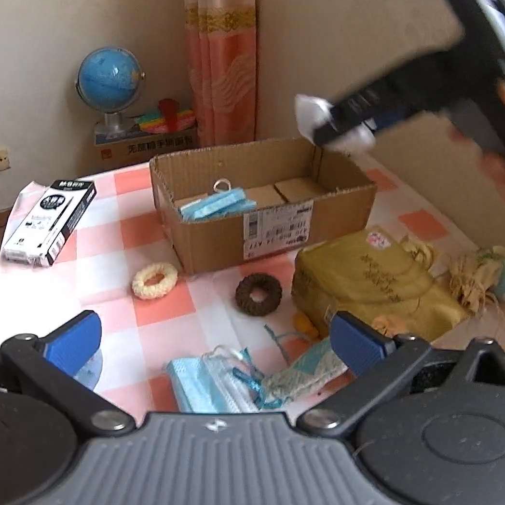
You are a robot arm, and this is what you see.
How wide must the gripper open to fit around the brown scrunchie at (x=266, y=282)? 42 millimeters
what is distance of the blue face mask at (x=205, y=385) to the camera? 233 millimeters
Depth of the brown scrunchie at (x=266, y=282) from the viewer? 331 millimeters
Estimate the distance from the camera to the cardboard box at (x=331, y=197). 347 millimeters
